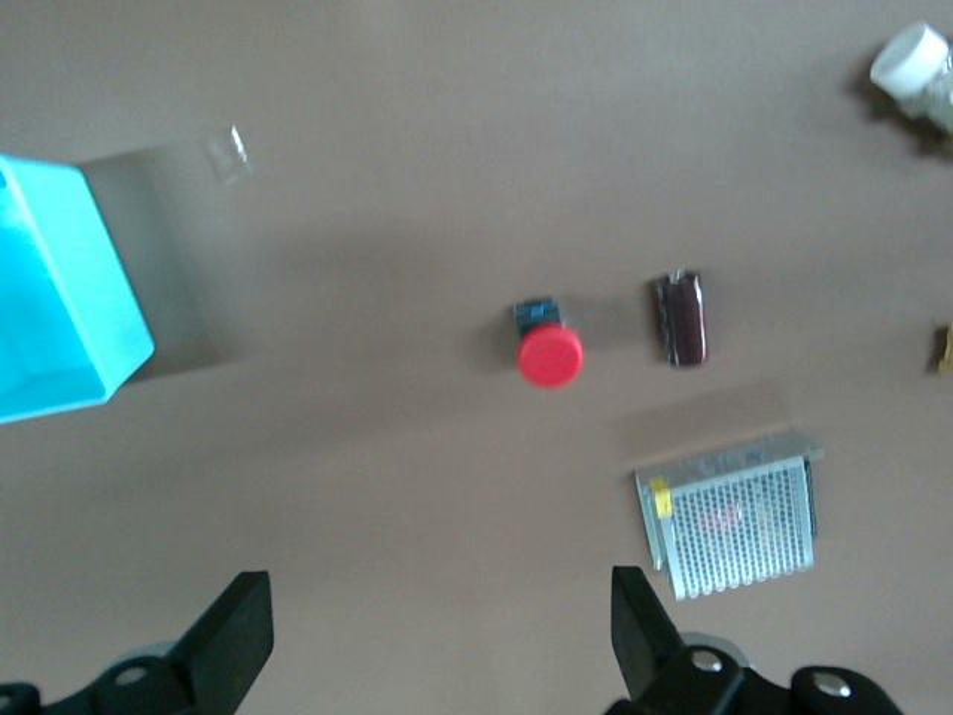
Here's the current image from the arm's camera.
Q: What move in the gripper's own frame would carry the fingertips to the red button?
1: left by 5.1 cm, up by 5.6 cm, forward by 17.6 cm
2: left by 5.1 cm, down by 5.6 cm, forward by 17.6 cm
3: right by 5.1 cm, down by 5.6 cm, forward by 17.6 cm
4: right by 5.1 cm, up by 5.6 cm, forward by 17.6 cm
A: 4
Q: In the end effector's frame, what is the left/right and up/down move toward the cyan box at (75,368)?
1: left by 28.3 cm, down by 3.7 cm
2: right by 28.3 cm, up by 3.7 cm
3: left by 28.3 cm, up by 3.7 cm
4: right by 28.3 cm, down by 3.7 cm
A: 3
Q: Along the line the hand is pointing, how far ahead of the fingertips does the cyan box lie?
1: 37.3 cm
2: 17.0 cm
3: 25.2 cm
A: 3
